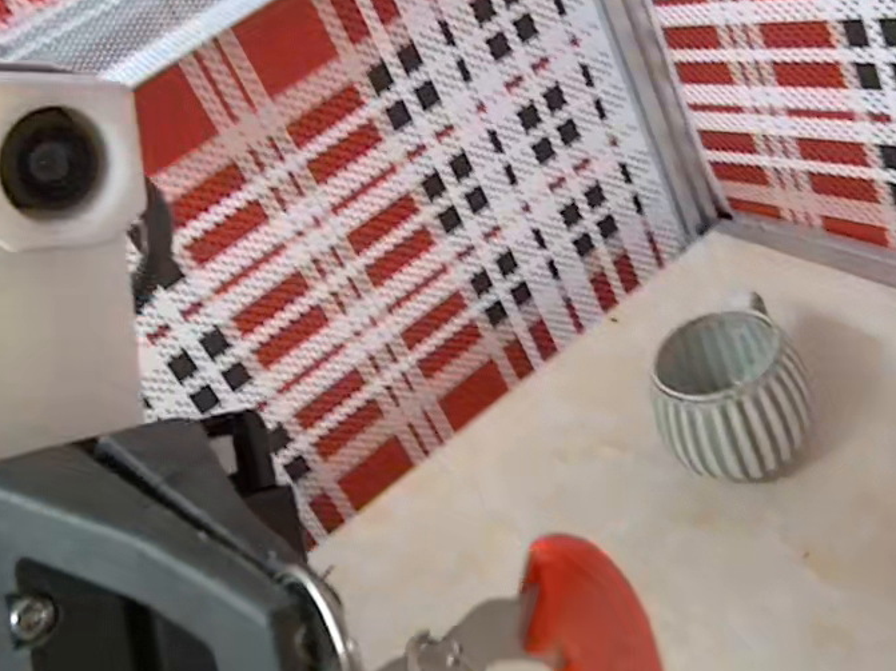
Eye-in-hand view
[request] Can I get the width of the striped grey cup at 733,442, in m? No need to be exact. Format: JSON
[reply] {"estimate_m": 0.10}
